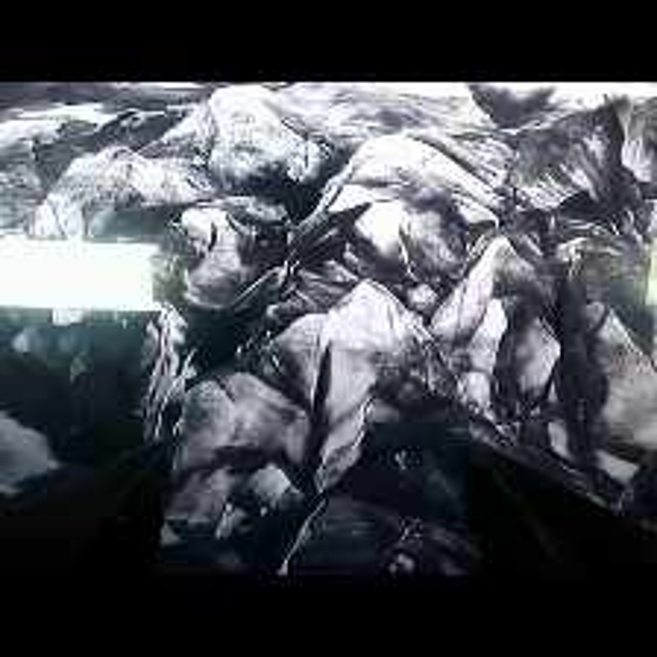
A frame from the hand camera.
Operator: Tell me how far into the scene the spot at x=227, y=444 sits, measured from the camera.
Robot: 321 millimeters
Operator: How much distance separates the camera from the spot at x=438, y=394?
Robot: 324 millimeters
Operator: depth check: the spot at x=195, y=526 beyond the spot at x=54, y=197? Return a boolean.
Robot: True
Operator: The spot at x=236, y=265 — depth?
Robot: 299 millimeters
Operator: How far is the spot at x=236, y=265 away from the spot at x=54, y=197?
Robot: 78 millimeters
Operator: How far off is the spot at x=183, y=373 from whoever took this picture?
Robot: 310 millimeters
Operator: Compute the depth of the spot at x=162, y=136 in camera coordinates.
Robot: 282 millimeters
